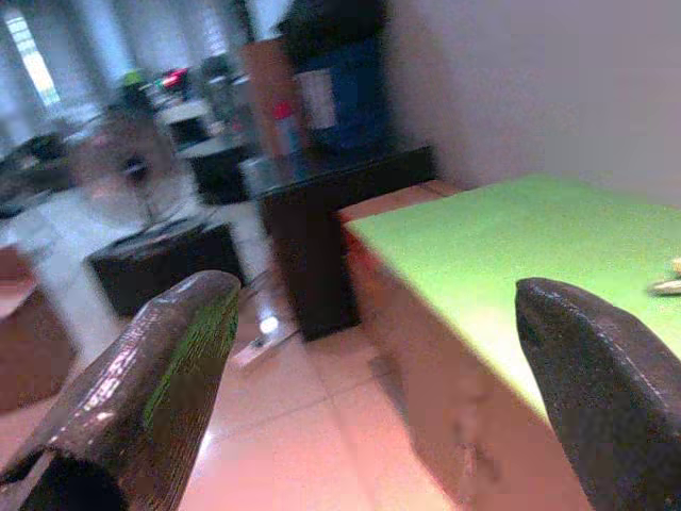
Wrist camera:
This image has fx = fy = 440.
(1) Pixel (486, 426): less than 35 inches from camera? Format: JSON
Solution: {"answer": true}
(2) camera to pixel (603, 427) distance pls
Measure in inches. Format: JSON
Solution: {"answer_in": 2.7}
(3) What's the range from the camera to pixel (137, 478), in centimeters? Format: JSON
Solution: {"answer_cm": 6.0}
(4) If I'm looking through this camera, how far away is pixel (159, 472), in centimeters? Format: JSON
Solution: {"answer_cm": 6.6}
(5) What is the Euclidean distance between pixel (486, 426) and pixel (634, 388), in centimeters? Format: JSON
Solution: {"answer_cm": 49.6}
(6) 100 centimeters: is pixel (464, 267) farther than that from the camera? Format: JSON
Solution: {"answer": false}
